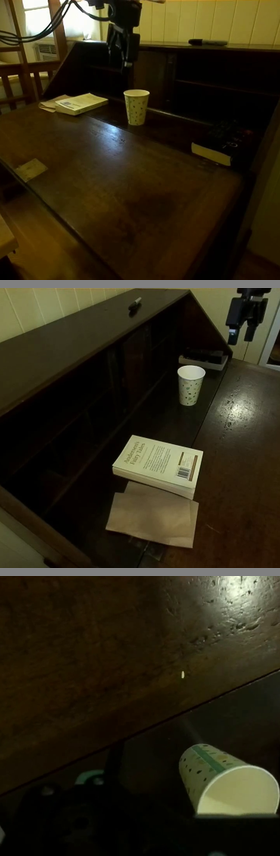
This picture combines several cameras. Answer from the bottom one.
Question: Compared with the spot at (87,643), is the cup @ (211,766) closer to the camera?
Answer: yep

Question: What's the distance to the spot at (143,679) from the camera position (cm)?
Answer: about 35.6 centimetres

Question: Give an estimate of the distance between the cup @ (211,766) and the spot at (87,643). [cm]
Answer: about 20.1 centimetres

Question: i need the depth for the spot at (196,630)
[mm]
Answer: about 355 millimetres

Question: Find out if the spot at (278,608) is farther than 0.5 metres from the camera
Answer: nope

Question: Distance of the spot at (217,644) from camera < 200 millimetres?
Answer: nope

